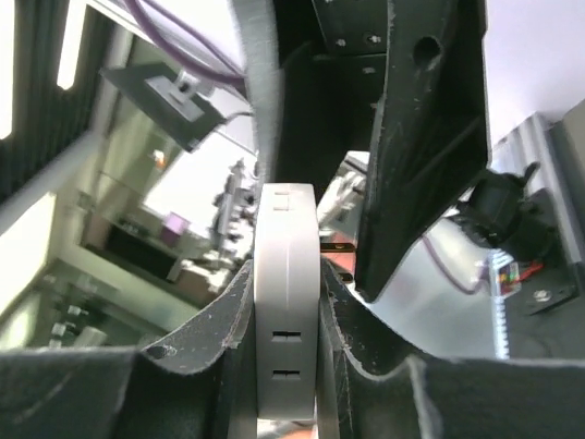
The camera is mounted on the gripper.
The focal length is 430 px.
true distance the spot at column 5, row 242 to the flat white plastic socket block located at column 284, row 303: 4.81 m
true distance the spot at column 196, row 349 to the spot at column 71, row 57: 4.29 m
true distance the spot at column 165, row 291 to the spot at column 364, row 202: 5.02 m
